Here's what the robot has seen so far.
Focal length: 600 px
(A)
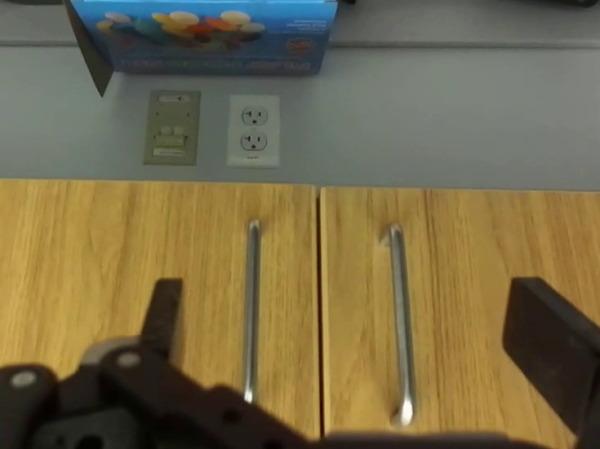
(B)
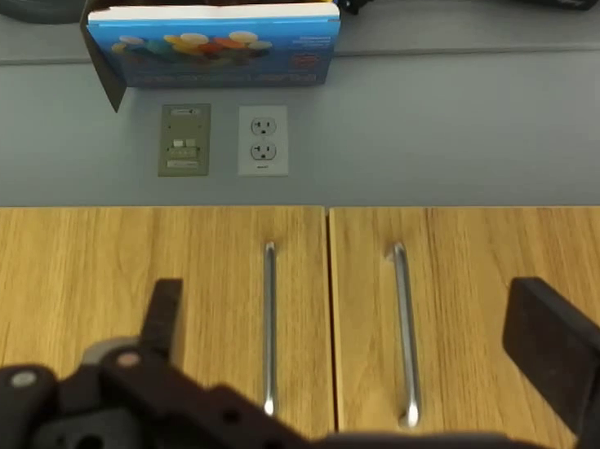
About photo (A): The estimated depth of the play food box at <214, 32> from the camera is 702 millimetres.
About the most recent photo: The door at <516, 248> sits 405 millimetres from the camera.
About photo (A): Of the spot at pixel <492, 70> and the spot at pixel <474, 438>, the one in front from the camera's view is the spot at pixel <474, 438>.
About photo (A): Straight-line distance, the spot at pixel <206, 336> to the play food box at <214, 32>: 471 millimetres.
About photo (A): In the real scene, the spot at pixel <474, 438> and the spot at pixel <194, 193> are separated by 287 millimetres, point to point.
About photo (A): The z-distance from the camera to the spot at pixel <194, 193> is 368 millimetres.
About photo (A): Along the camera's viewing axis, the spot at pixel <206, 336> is 333 millimetres out.
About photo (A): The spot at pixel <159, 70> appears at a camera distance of 815 millimetres.
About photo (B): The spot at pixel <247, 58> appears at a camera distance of 766 millimetres.
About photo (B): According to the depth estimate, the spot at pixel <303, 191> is 830 millimetres from the camera.
